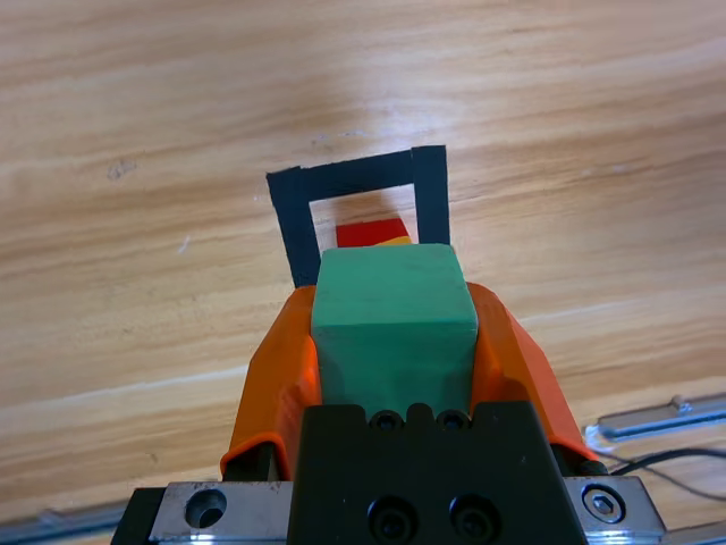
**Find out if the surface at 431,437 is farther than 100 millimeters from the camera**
No

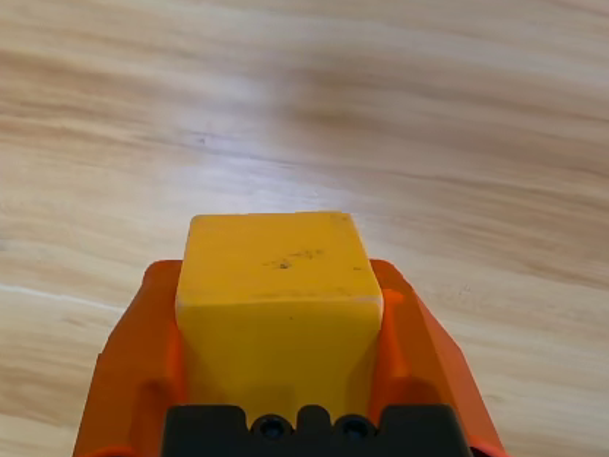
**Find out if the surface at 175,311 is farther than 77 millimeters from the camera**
Yes

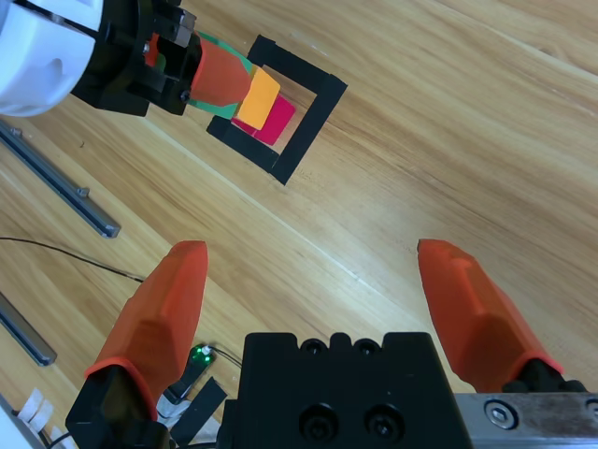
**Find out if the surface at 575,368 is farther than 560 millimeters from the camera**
No

